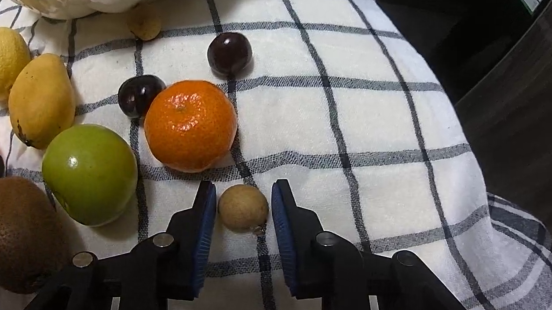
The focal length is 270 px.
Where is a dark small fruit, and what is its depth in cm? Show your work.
Pixel: (230, 49)
Endpoints: (212, 70), (245, 37)
Size in the image = sqrt((245 - 212)^2 + (70 - 37)^2) = 47 px
Actual size: about 2.8 cm
Depth = focal length * actual size / size in the image = 270 * 2.8 / 47 = 16.1 cm
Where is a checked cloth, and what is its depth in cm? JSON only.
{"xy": [342, 111], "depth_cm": 16.1}
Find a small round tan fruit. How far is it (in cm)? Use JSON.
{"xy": [242, 206], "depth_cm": 11.4}
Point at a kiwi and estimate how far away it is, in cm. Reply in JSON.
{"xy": [20, 208], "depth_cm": 8.9}
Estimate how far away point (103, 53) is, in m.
0.183
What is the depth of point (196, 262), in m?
0.068
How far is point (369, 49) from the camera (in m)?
0.187
